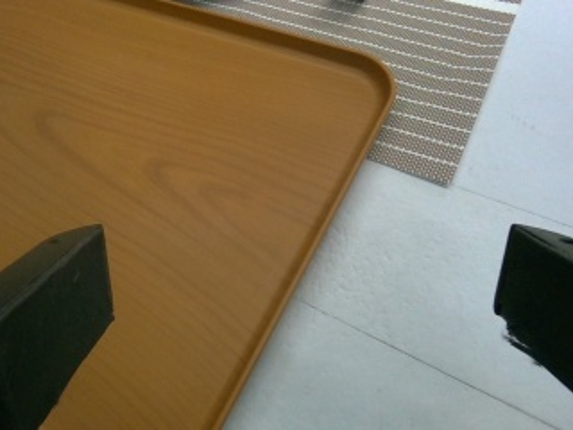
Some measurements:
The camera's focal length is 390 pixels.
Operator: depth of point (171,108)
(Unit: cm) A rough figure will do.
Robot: 24 centimetres
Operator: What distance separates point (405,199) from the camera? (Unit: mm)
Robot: 209 millimetres
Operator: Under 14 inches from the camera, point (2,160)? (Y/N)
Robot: Y
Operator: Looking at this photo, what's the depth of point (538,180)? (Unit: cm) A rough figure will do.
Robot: 21 centimetres
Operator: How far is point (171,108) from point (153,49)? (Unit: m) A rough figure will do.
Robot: 0.06 metres
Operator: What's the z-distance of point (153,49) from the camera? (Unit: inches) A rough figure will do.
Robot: 11 inches
